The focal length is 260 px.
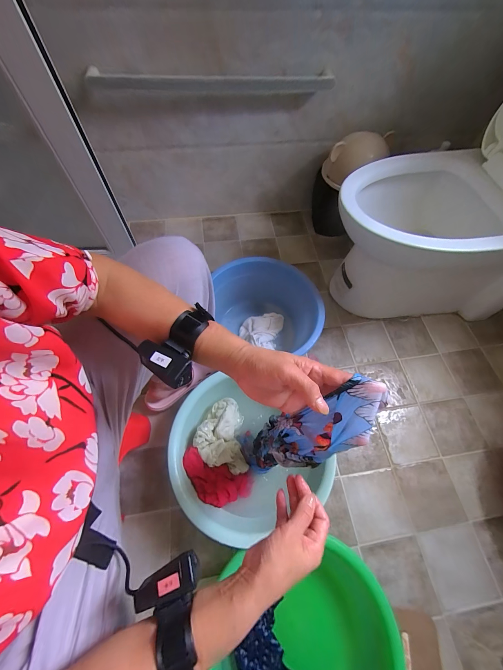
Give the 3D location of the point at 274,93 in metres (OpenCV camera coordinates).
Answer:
(0.070, -0.744, 0.791)

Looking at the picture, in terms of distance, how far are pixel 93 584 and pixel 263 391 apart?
33.9cm

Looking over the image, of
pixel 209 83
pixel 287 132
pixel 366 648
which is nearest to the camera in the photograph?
pixel 366 648

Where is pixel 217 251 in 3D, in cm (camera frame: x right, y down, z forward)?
(-14.0, -34.7, 107.1)

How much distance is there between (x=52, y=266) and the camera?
0.253m

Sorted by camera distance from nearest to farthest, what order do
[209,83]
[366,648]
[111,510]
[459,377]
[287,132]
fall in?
[111,510] < [366,648] < [209,83] < [459,377] < [287,132]

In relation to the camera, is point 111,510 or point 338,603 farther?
point 338,603

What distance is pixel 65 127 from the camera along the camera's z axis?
0.567 m

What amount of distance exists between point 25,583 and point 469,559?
89.4cm

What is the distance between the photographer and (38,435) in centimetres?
24.4

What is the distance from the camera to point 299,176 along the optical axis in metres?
1.068

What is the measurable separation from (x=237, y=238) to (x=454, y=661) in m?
1.335

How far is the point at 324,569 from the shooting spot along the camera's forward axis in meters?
0.567

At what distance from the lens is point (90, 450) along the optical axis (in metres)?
0.286

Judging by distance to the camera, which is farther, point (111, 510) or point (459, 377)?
point (459, 377)

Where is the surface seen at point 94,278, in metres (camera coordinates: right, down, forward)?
(-0.183, -0.067, 0.301)

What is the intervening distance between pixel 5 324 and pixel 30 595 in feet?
0.758

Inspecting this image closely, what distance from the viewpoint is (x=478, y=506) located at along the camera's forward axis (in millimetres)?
674

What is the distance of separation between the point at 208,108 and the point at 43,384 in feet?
2.998

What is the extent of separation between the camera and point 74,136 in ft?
1.920

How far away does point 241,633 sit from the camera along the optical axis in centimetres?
25.4

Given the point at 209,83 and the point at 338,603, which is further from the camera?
the point at 209,83

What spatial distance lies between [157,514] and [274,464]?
320 mm
